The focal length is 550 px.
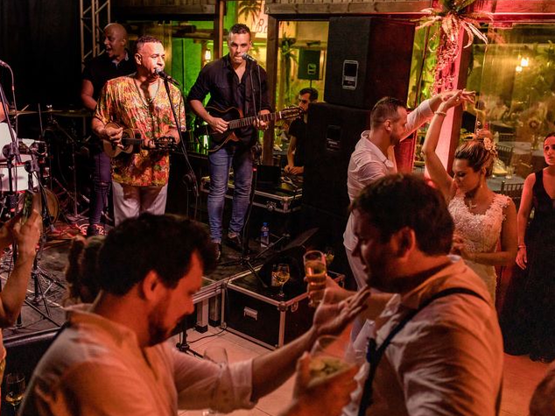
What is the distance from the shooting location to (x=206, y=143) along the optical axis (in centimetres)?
702

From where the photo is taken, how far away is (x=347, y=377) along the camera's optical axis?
1.26 m

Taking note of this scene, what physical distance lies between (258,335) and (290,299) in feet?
1.41

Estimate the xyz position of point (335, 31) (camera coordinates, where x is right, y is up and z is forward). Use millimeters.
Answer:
(514, 1561, 4884)

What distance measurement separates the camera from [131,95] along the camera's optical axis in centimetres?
425

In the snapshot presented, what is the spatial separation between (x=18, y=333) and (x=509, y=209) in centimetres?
328

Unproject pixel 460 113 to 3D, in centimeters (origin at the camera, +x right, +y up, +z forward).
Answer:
(170, 88, 513)

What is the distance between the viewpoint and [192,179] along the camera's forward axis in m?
4.36

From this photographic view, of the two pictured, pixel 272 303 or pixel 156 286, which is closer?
pixel 156 286

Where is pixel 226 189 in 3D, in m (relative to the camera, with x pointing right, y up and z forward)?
(-0.48, 0.17, 5.23)

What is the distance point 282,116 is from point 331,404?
13.5 feet

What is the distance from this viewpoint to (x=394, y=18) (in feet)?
16.3

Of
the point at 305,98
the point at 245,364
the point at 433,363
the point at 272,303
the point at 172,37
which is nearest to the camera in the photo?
the point at 433,363

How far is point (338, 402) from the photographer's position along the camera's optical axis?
128 cm

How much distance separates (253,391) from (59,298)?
316cm

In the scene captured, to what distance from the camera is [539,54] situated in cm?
467

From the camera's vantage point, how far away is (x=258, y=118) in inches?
199

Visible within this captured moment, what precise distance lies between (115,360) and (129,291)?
0.55 ft

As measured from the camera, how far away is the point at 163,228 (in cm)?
142

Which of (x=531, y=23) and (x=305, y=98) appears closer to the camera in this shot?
(x=531, y=23)

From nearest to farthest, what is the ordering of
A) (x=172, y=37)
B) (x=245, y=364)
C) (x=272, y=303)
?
(x=245, y=364) → (x=272, y=303) → (x=172, y=37)

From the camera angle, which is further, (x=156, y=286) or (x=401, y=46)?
(x=401, y=46)

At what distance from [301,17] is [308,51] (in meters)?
0.49
